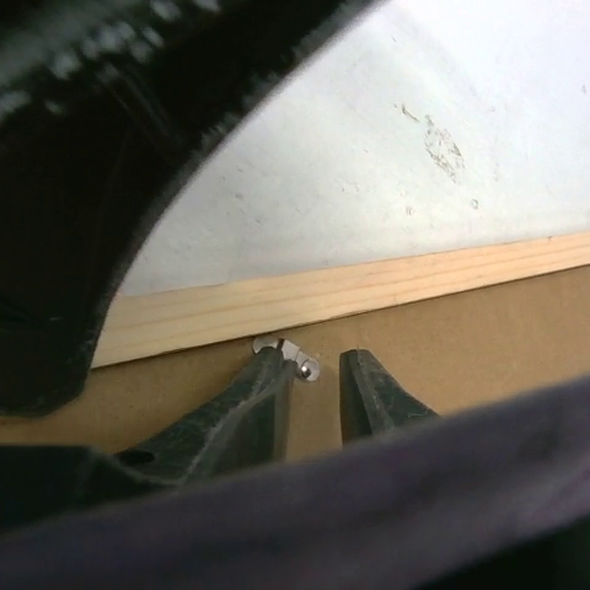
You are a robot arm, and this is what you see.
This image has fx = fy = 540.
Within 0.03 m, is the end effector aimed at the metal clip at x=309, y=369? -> yes
